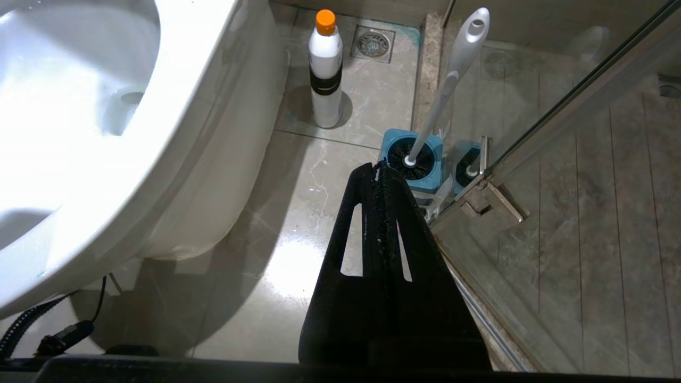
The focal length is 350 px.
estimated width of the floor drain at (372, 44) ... 0.096m
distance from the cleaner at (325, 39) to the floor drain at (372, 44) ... 0.337m
